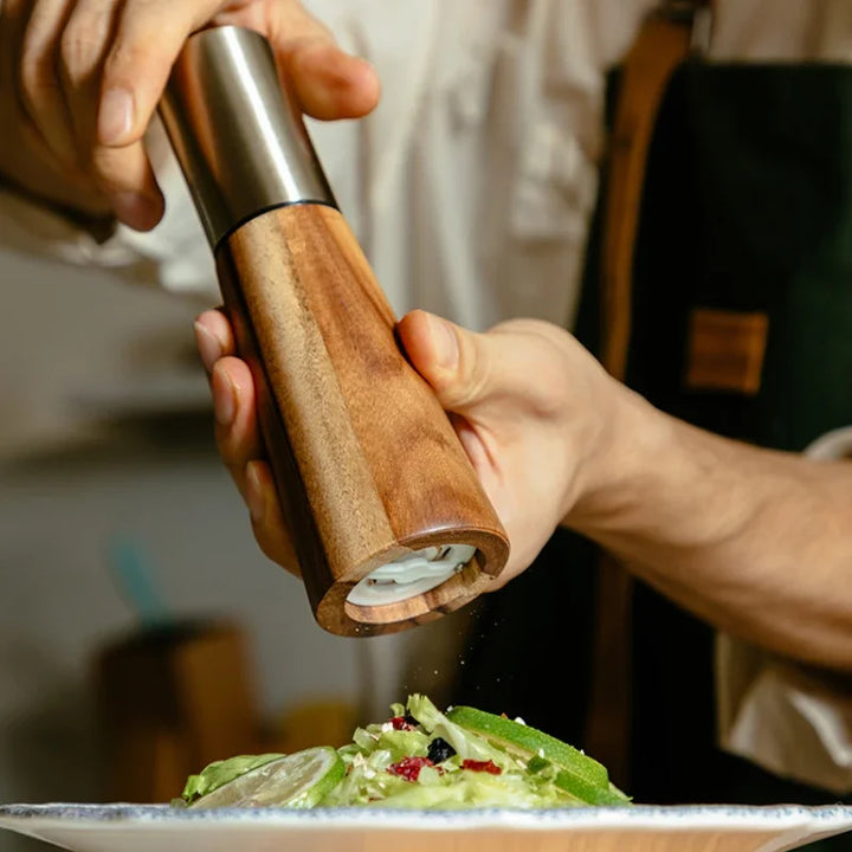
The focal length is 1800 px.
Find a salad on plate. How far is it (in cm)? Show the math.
Pixel: (414, 769)
Endpoints: (187, 780), (602, 766)
Apparent size = √((602 − 187)² + (780 − 766)²) = 415 px
Real size ≈ 12.3 cm
Depth = focal length × real size / apparent size = 1800 × 12.3 / 415 = 53.3 cm
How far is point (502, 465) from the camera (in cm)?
65.1
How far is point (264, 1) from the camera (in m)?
0.706
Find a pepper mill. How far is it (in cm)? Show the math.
Pixel: (326, 359)
Endpoints: (202, 32), (425, 619)
Apparent size = √((425 − 202)² + (619 − 32)²) = 628 px
Real size ≈ 19.1 cm
Depth = focal length × real size / apparent size = 1800 × 19.1 / 628 = 54.7 cm
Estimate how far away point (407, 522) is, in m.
0.506
